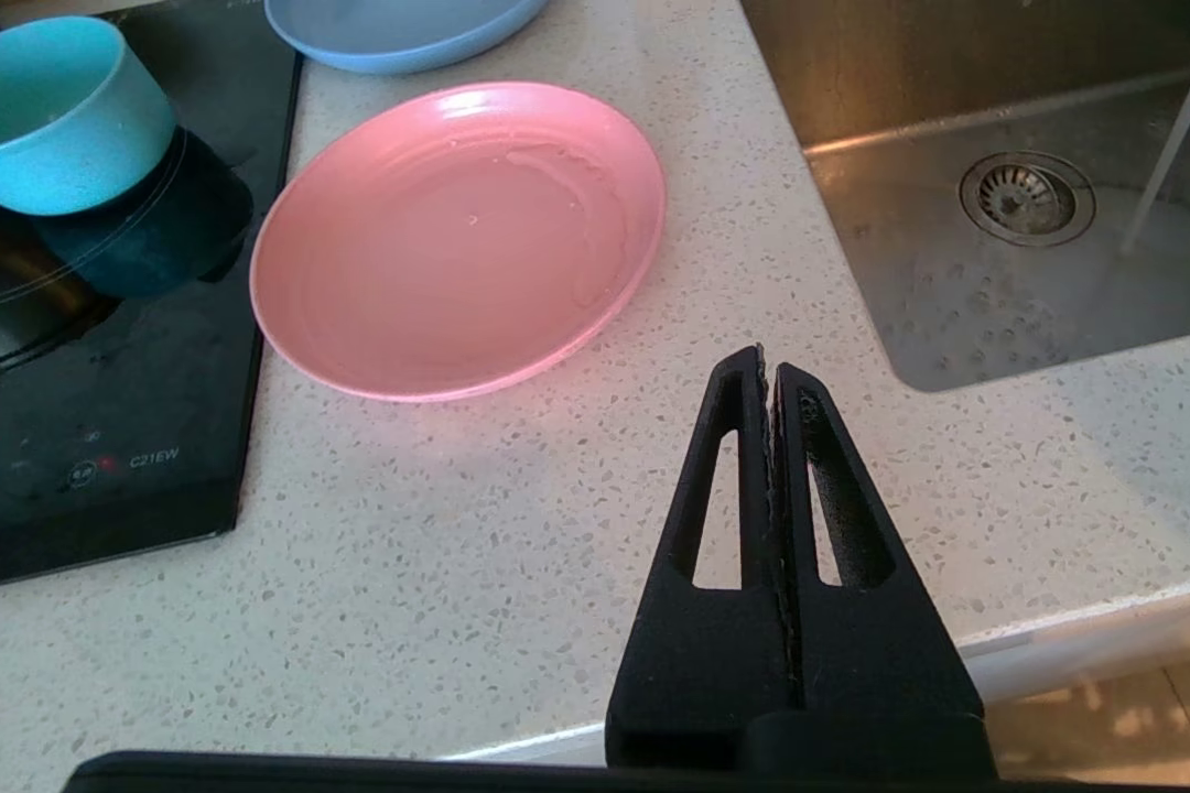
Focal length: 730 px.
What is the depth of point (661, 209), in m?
0.34
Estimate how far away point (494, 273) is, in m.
0.36
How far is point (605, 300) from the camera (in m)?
0.34
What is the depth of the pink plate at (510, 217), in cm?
33.9
